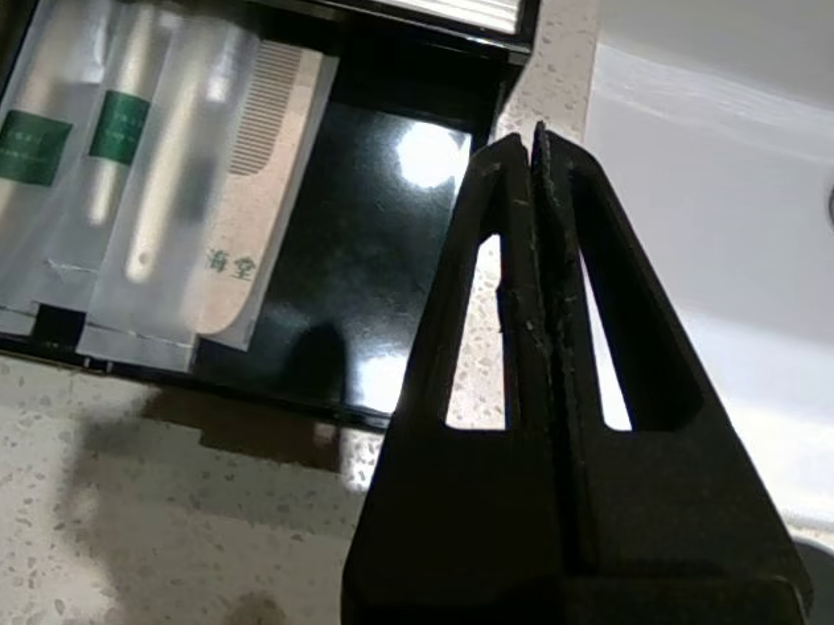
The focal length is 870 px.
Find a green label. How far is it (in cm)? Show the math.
Pixel: (27, 152)
Edges: (17, 180), (37, 116)
Apparent size = sqrt((37 - 17)^2 + (180 - 116)^2) = 67 px
True size: about 2.7 cm
Distance = focal length * true size / apparent size = 870 * 2.7 / 67 = 35.1 cm
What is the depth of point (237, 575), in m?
0.32
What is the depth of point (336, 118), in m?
0.37
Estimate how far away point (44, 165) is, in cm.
34.0
